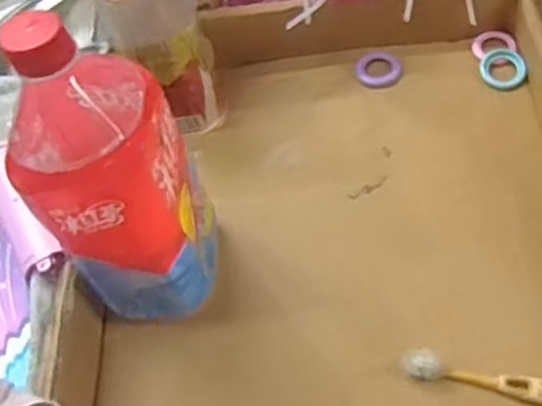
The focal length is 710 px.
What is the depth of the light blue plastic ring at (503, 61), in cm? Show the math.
Edges: (478, 69), (528, 69)
Actual size ≈ 4.1 cm
Apparent size = 528 - 478 = 50 px
Depth = focal length · actual size / apparent size = 710 · 4.1 / 50 = 58.2 cm
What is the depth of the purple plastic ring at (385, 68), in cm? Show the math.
Edges: (354, 70), (403, 70)
Actual size ≈ 4.1 cm
Apparent size = 403 - 354 = 49 px
Depth = focal length · actual size / apparent size = 710 · 4.1 / 49 = 59.4 cm
